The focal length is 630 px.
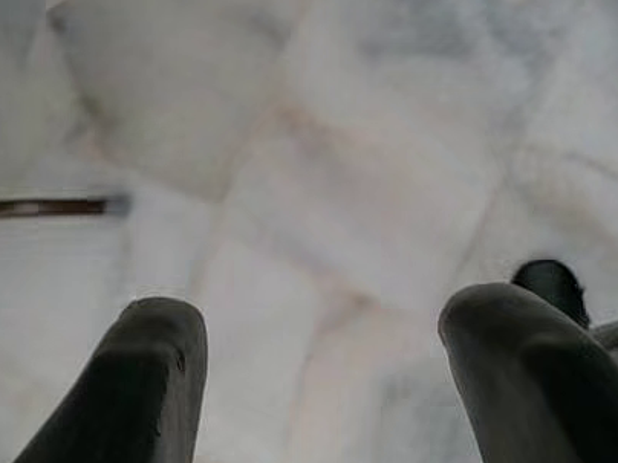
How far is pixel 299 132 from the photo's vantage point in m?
0.69

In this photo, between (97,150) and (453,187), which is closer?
(453,187)

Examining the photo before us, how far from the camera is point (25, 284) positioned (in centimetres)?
81.0

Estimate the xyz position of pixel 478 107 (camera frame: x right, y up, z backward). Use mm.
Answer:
(170, 124, -648)

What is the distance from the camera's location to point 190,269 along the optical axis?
28.40 inches

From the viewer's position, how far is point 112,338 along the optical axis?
0.261 ft

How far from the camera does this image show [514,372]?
0.08m

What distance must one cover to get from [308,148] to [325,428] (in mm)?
307

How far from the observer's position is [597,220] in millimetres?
616

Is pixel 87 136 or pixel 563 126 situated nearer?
pixel 563 126

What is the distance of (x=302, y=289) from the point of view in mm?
682

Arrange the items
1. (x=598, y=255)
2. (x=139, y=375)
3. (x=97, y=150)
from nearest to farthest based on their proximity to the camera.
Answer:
(x=139, y=375) < (x=598, y=255) < (x=97, y=150)

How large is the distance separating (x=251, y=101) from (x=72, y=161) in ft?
0.87

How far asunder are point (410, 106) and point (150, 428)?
2.072 ft

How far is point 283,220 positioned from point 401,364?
0.658 feet

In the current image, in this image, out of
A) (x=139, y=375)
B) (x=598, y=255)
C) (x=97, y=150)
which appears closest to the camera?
(x=139, y=375)

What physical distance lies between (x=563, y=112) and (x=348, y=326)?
304 mm

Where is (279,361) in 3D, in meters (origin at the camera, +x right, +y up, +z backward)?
(-0.033, -0.146, -0.689)

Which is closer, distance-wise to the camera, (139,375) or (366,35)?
(139,375)

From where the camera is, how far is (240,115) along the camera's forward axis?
2.351 ft

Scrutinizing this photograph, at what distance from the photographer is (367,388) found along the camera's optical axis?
663mm

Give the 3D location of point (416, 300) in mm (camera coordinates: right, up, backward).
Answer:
(112, -73, -652)

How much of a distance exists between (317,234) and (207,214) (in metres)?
0.13
